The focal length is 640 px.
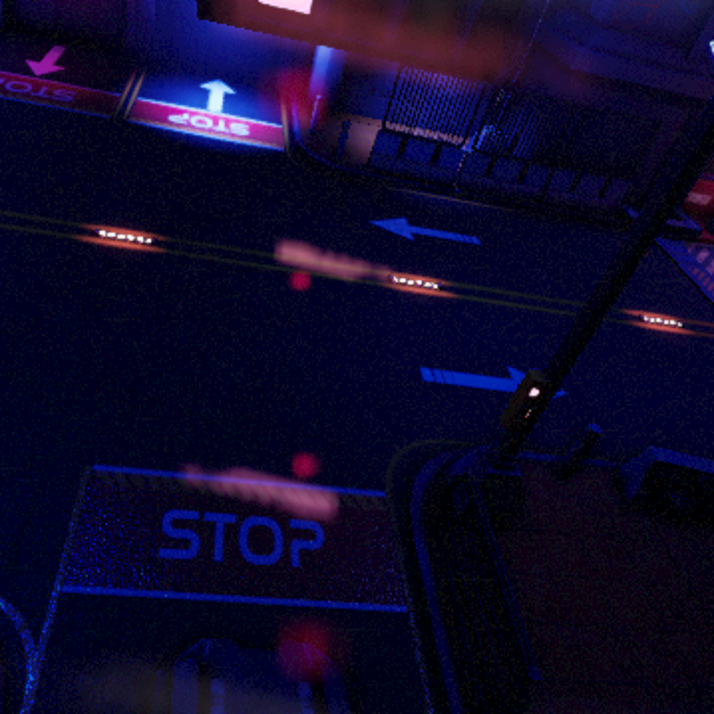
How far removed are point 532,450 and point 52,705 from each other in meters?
7.96

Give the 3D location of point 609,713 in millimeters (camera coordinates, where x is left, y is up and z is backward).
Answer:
(-2865, -4098, -7593)

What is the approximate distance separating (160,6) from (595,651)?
21.3 metres

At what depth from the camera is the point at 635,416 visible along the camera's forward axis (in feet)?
41.3

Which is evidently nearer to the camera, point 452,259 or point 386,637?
point 386,637

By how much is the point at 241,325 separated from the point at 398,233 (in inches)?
233

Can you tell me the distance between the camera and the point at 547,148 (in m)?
18.4

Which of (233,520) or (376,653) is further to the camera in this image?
(233,520)

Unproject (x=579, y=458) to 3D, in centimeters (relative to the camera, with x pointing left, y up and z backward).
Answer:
(-337, -156, -1012)

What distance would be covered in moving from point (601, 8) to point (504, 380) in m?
11.8

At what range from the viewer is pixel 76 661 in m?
6.44

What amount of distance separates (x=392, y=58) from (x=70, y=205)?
32.8ft

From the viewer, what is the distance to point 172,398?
9.62 m

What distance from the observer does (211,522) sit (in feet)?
26.8

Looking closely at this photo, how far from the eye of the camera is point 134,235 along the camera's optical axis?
12735mm

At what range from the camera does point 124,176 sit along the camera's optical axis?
1450 centimetres

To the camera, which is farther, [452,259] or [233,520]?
[452,259]

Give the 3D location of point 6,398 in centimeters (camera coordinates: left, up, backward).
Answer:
(505, -60, -873)

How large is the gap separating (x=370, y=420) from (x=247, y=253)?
5.02m

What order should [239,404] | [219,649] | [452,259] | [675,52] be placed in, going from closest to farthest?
[219,649]
[239,404]
[452,259]
[675,52]

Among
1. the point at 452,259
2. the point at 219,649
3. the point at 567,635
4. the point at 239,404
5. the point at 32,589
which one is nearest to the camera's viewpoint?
the point at 219,649

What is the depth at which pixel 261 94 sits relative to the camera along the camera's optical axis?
828 inches

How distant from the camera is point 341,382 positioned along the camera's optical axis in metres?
11.0
